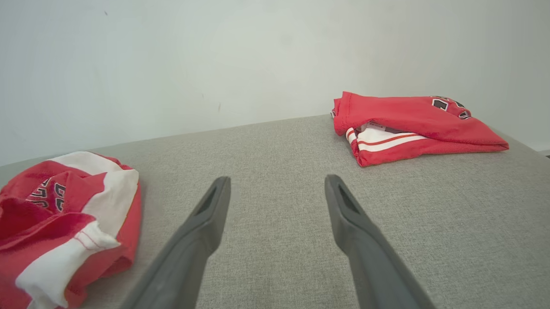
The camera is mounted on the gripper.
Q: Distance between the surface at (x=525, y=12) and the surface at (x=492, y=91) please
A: 7.2 in.
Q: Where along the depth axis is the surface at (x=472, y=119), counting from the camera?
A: 12.3 in.
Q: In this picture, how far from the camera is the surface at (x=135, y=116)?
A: 25.0 in.
